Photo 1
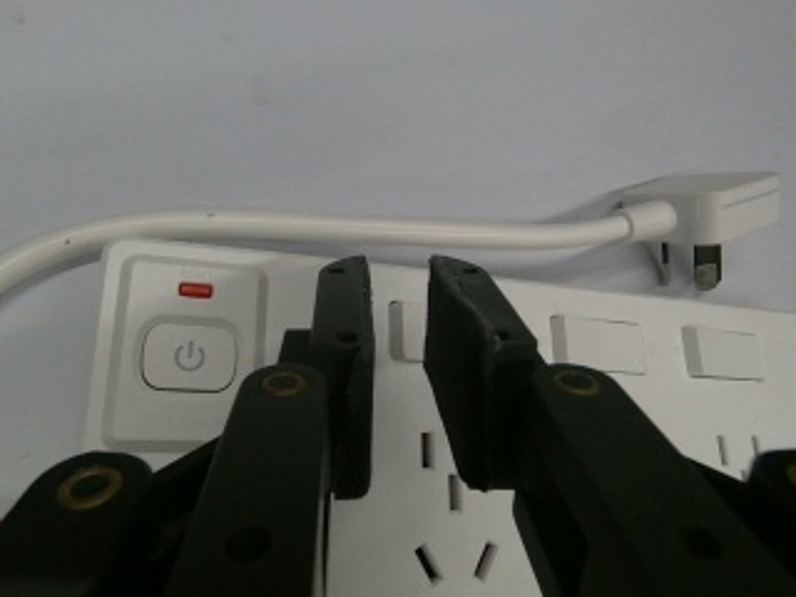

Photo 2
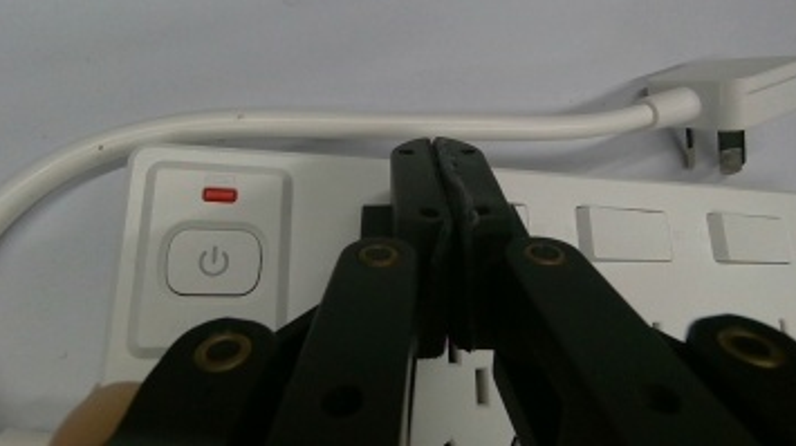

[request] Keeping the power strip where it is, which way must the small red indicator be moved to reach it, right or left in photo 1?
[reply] Right
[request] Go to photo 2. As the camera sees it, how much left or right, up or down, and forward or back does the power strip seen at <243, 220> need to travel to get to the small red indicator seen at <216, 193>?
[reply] Left by 0.2 inches / up by 0.2 inches / back by 0.0 inches
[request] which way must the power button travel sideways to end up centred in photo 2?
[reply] Right
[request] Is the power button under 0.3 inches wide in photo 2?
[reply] No
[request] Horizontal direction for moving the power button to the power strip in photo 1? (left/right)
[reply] Right
